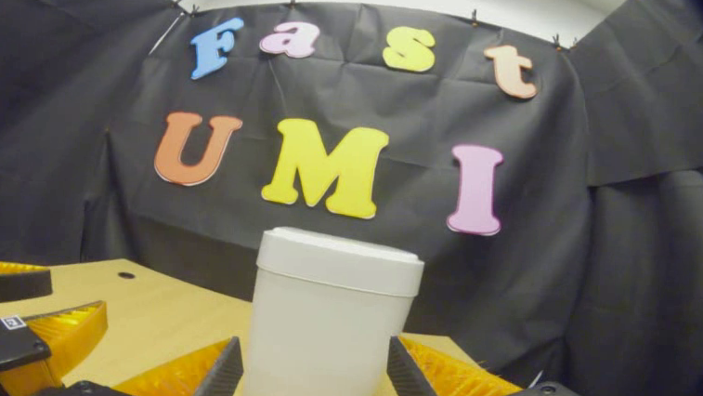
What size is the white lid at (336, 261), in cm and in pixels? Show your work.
Physical size ≈ 18.1 cm
Opposite edges: (261, 246), (420, 278)
Size in the image = √((420 − 261)² + (278 − 246)²) = 162 px
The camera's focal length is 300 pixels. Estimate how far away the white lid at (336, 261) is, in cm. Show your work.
Distance = focal length × physical size / size in the image = 300 × 18.1 / 162 = 33.5 cm
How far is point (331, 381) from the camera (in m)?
0.314
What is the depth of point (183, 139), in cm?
93.3
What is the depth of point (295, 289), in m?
0.310
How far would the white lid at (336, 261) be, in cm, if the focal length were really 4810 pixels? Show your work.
Distance = focal length × physical size / size in the image = 4810 × 18.1 / 162 = 537.4 cm
